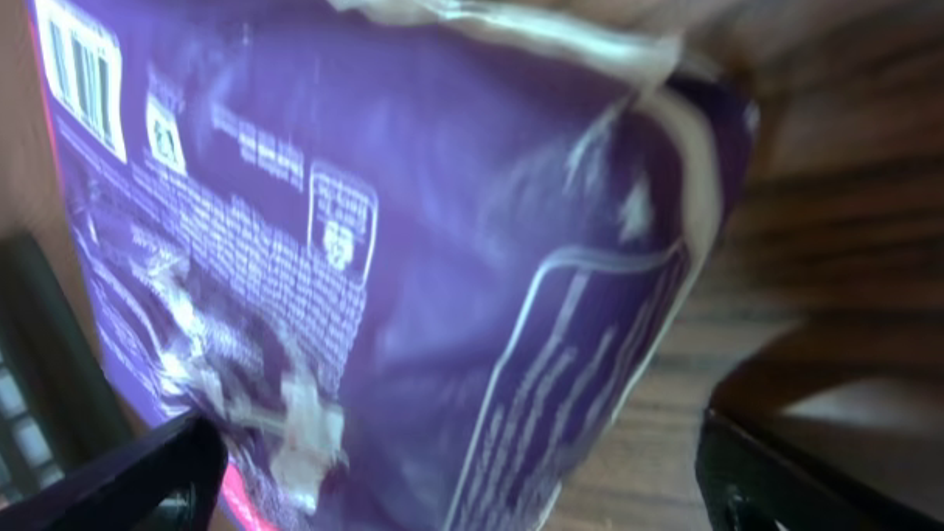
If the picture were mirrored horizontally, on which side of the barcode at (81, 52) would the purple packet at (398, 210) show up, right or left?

left

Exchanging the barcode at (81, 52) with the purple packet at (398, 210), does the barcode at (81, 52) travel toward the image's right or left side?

right

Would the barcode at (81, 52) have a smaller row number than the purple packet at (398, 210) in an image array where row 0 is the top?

yes

